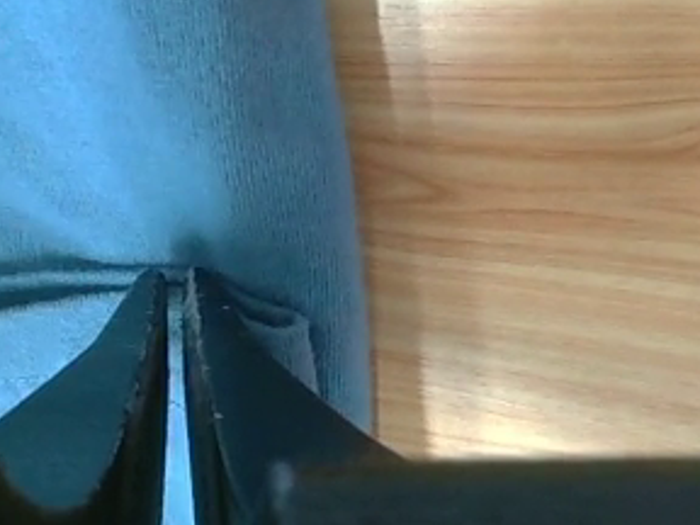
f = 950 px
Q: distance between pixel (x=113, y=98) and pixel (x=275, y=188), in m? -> About 0.026 metres.
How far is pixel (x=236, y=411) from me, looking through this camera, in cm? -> About 9.1 centimetres.
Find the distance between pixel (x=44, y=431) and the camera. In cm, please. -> About 8.3 centimetres.
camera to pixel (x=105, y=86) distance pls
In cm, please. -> About 12.7 centimetres.
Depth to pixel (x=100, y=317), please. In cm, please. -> About 15.2 centimetres.
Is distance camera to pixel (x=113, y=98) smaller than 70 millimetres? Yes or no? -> No.
